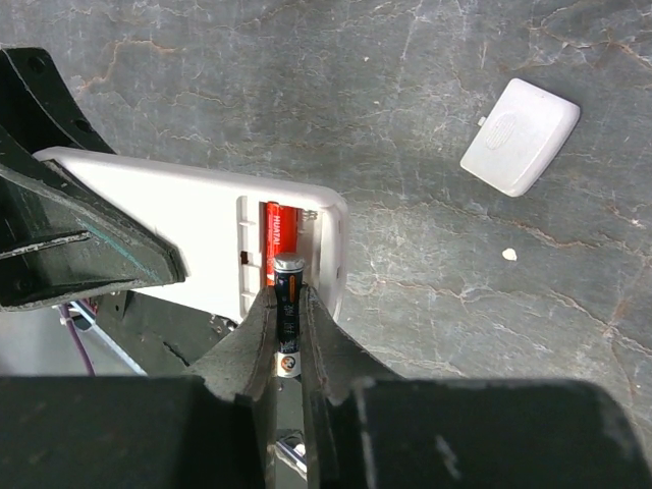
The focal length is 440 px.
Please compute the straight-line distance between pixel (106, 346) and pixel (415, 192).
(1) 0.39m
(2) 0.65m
1
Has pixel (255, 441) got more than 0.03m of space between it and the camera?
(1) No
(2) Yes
2
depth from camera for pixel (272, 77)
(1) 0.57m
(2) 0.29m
2
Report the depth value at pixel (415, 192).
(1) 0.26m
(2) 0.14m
1
